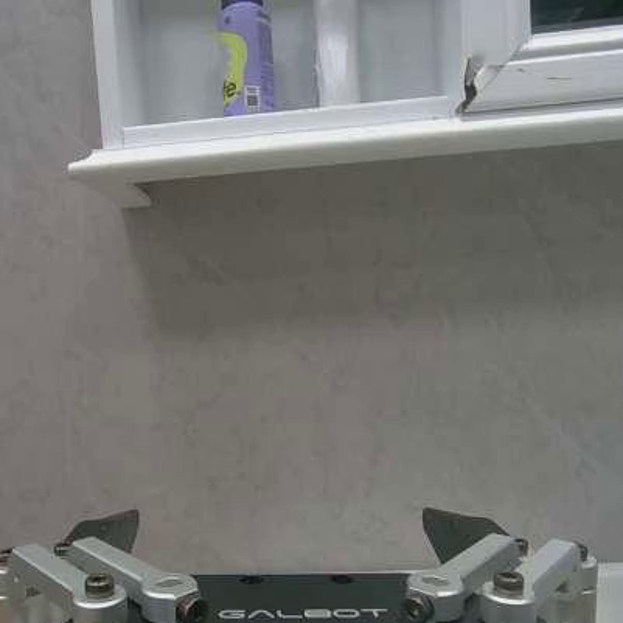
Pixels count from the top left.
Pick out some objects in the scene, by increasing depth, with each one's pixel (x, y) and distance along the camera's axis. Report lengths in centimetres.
1. purple spray can: [244, 25]; 48.5 cm
2. white bottle: [336, 20]; 49.9 cm

